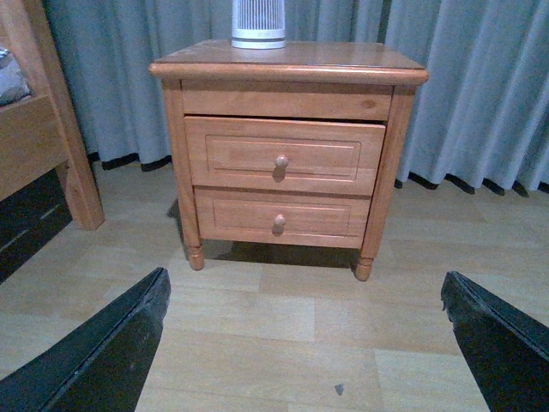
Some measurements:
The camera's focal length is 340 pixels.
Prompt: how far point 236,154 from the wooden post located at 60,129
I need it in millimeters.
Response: Approximately 478 millimeters.

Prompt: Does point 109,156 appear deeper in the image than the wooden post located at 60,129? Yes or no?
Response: Yes

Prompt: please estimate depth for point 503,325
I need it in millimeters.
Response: 78 millimeters from the camera.

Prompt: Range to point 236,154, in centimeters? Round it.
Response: About 64 centimeters.

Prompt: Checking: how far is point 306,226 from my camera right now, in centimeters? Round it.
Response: I'd estimate 72 centimeters.

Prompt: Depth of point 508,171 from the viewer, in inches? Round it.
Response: 43 inches, roughly.

